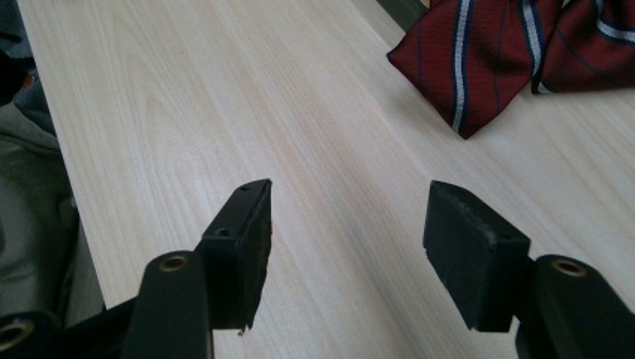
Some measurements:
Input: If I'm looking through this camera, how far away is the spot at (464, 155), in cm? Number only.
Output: 17.0
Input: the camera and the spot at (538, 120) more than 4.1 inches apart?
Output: yes
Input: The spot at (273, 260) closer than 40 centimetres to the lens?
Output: yes
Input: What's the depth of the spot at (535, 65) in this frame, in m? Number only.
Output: 0.157
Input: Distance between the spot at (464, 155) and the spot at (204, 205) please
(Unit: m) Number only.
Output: 0.146
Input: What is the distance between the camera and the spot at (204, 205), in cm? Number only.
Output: 18.7
